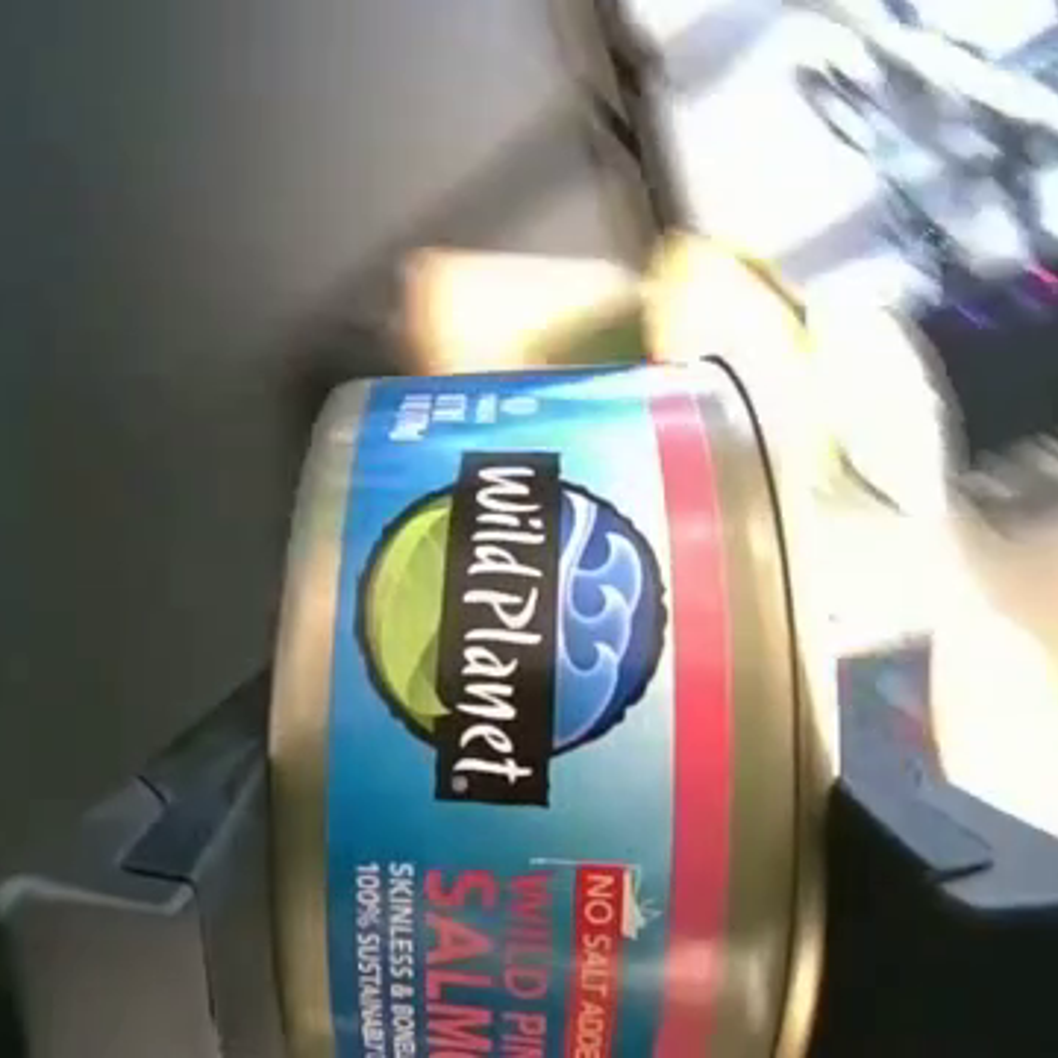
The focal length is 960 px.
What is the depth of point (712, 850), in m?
0.073
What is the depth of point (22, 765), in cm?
24.4
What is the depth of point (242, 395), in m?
0.310
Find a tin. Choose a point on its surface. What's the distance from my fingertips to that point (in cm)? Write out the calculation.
Where the fingertips would meet: pixel (510, 696), depth ≈ 10.9 cm
Tin: pixel (553, 750), depth ≈ 7.4 cm
Ahead = object depth − fingertip depth = 7.4 − 10.9 = -3.5 cm
Right of the fingertips ≈ 0.0 cm
Down from the fingertips ≈ -0.2 cm
Total distance = √(ahead² + right² + down²) = √((-3.5)² + 0.0² + (-0.2)²) = 3.5 cm
